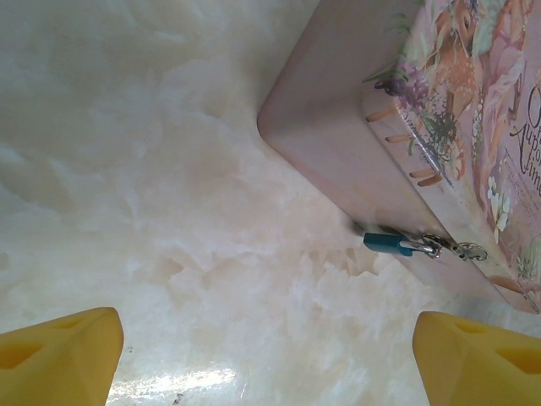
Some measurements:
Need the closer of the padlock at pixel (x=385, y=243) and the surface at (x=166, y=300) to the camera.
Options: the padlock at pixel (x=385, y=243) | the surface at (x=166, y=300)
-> the surface at (x=166, y=300)
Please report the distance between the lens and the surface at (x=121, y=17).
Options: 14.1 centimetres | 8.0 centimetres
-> 14.1 centimetres
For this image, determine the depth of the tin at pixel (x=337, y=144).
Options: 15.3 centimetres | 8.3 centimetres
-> 15.3 centimetres
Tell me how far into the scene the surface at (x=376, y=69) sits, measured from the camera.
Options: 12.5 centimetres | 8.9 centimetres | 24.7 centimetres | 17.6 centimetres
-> 12.5 centimetres
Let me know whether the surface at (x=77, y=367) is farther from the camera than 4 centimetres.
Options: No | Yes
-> Yes
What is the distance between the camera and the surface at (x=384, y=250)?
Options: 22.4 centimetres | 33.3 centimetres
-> 22.4 centimetres
